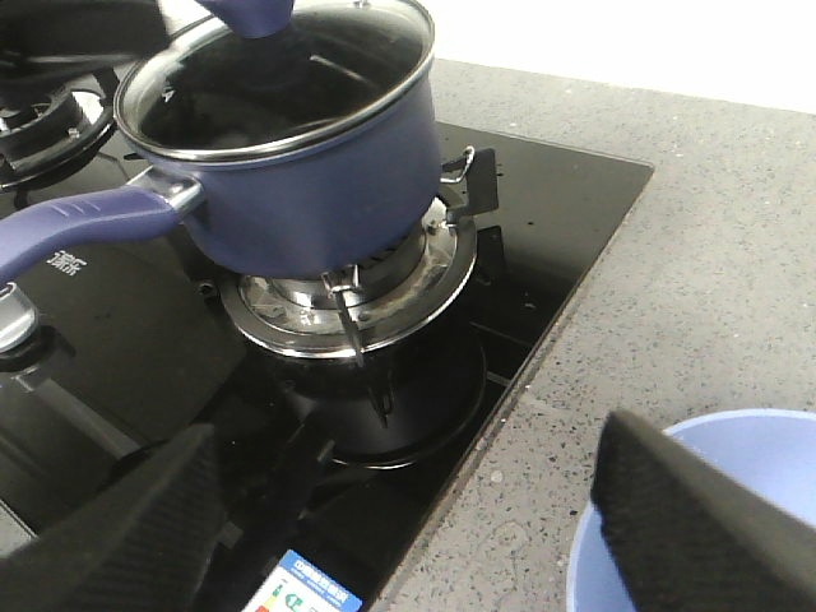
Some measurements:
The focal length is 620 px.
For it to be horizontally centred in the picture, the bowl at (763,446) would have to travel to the left.
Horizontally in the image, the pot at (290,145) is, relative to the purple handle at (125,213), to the right.
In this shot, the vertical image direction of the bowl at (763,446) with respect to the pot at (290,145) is down.
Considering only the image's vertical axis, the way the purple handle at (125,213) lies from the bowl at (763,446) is up.
